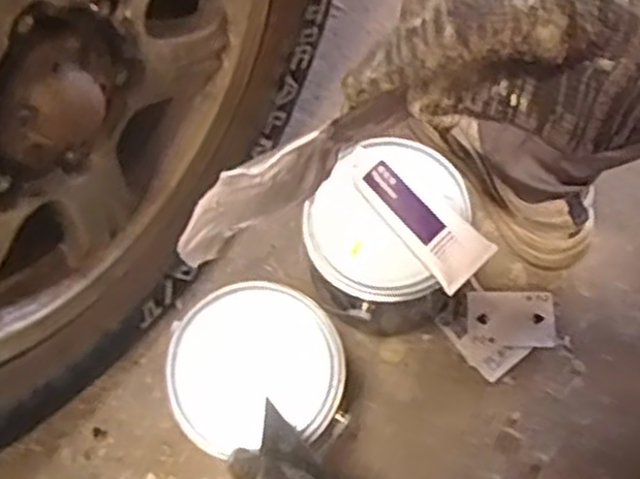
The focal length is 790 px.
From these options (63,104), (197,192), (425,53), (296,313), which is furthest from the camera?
(197,192)

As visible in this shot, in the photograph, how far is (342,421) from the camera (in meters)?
0.654

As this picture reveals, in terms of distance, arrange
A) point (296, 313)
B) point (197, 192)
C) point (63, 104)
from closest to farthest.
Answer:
point (63, 104), point (296, 313), point (197, 192)

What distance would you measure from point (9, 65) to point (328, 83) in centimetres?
48.0

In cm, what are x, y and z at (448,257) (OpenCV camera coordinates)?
(10.6, 1.5, 65.3)

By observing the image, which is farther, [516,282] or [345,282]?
[516,282]

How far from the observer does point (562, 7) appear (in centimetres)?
26.5

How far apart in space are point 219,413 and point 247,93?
0.940 ft

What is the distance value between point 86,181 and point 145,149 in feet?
0.305

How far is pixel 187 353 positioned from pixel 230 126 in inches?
8.58

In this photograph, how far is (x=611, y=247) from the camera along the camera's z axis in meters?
0.812

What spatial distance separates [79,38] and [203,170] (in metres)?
0.240

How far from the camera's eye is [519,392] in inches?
30.36

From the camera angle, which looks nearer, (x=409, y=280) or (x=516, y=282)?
(x=409, y=280)

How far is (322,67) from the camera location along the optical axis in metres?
0.904

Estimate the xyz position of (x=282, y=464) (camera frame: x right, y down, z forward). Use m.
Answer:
(-0.026, 0.154, 0.538)

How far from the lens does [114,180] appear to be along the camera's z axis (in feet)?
2.056

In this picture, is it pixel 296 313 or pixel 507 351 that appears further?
pixel 507 351

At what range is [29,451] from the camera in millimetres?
772

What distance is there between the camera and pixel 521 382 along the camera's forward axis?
0.774 m

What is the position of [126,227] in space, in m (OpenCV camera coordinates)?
(-0.169, -0.010, 0.685)

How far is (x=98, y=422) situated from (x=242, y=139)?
1.033 ft

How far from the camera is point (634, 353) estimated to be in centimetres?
77.4
